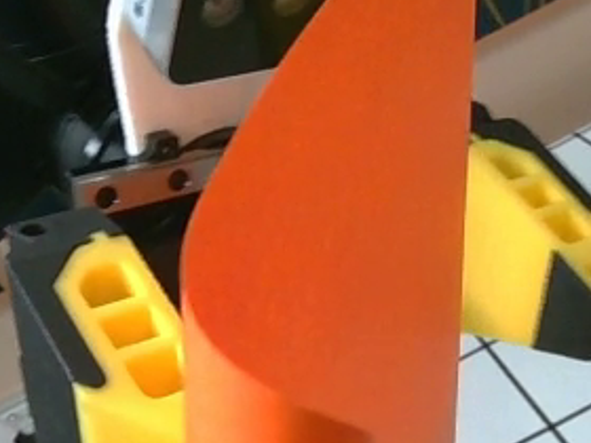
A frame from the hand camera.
What distance separates the spot at [560, 425] from the spot at [520, 285] in millimeters?
Answer: 385
depth of the spot at [520, 285]
[millimeters]
Answer: 213
Which is more close to camera, the spot at [589, 104] or the spot at [254, 441]?
Answer: spot at [254, 441]
From where the camera stands, is the spot at [583, 174] or the spot at [68, 222] closer?
Answer: spot at [68, 222]
